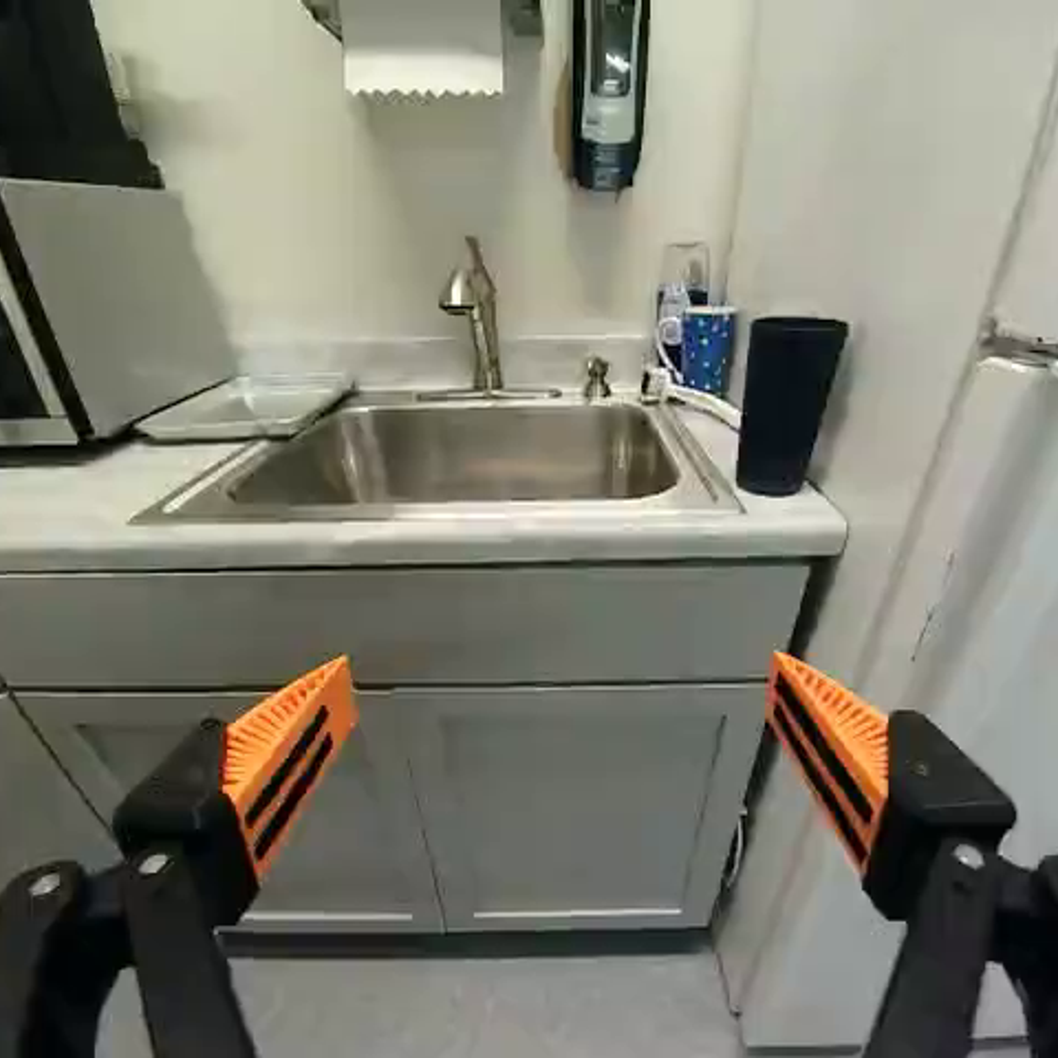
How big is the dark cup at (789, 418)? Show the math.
Actual size ≈ 17.0 cm
Opposite edges: (781, 494), (800, 319)
Apparent size = sqrt((800 - 781)^2 + (494 - 319)^2) = 176 px
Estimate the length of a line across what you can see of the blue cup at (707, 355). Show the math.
Actual size ≈ 12.4 cm
Opposite edges: (706, 390), (710, 307)
Apparent size = sqrt((710 - 706)^2 + (390 - 307)^2) = 83 px
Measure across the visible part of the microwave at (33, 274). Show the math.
Actual size ≈ 29.8 cm
Opposite edges: (33, 181), (33, 444)
Apparent size = 444 - 181 = 263 px
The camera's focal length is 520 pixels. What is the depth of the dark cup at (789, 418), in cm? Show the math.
Depth = focal length * actual size / apparent size = 520 * 17.0 / 176 = 50.2 cm
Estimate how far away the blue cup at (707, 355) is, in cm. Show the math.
Depth = focal length * actual size / apparent size = 520 * 12.4 / 83 = 77.7 cm
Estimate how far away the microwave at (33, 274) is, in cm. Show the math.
Depth = focal length * actual size / apparent size = 520 * 29.8 / 263 = 58.9 cm
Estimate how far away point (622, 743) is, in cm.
65.7
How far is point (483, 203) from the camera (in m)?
0.87
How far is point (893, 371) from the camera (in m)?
0.43
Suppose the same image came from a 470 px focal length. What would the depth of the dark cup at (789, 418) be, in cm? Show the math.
Depth = focal length * actual size / apparent size = 470 * 17.0 / 176 = 45.4 cm
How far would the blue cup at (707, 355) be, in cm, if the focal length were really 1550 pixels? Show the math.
Depth = focal length * actual size / apparent size = 1550 * 12.4 / 83 = 231.6 cm
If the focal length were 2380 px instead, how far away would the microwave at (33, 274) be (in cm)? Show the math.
Depth = focal length * actual size / apparent size = 2380 * 29.8 / 263 = 269.7 cm
